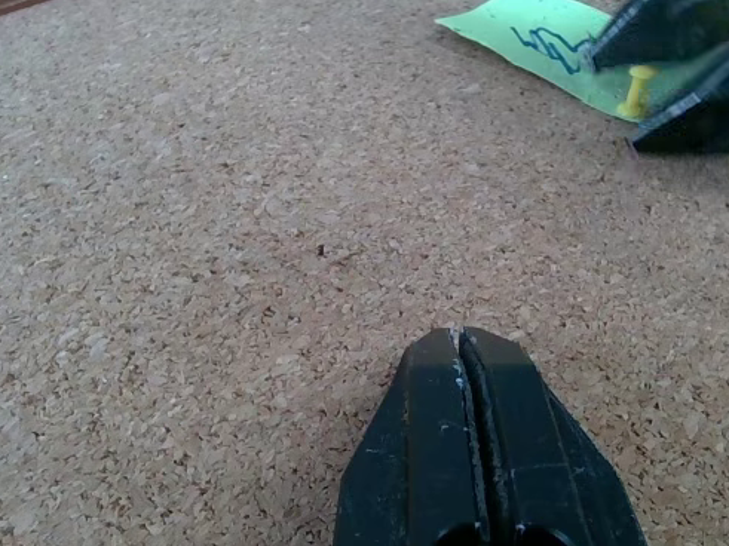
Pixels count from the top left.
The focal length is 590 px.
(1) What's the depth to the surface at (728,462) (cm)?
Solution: 9.3 centimetres
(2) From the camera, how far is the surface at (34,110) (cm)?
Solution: 16.4 centimetres
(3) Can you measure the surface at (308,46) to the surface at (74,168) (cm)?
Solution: 7.9 centimetres
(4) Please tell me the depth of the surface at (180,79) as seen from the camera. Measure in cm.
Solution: 17.3 centimetres
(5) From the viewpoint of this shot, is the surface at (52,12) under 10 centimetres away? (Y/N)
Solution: N
